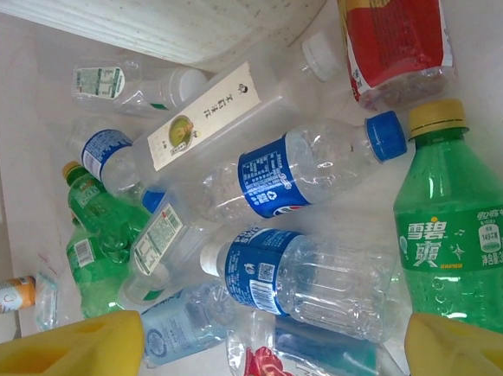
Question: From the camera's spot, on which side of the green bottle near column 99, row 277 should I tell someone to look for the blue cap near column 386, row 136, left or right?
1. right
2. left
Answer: 1. right

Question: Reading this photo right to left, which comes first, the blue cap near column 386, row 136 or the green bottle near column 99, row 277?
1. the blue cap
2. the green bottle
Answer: 1. the blue cap

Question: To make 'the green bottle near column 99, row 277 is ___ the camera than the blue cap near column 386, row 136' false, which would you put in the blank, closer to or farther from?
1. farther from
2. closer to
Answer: 2. closer to

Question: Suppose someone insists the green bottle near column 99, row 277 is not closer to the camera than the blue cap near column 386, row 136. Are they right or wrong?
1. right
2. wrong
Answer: 1. right

